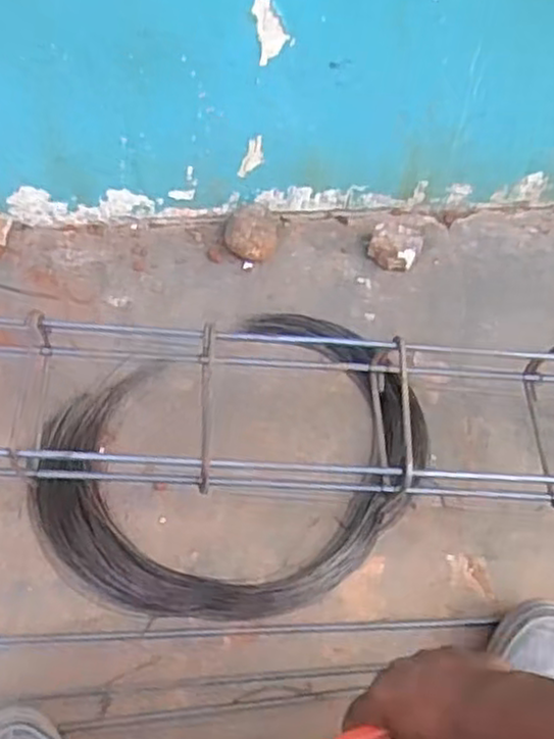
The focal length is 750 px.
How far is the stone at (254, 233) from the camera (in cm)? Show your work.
Edges: (251, 204), (251, 262)
Actual size ≈ 7.4 cm
Size in the image = 262 - 204 = 58 px
Depth = focal length * actual size / size in the image = 750 * 7.4 / 58 = 95.7 cm
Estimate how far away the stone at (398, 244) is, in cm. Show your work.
Edges: (366, 247), (422, 247)
Actual size ≈ 7.2 cm
Size in the image = 422 - 366 = 56 px
Depth = focal length * actual size / size in the image = 750 * 7.2 / 56 = 96.4 cm
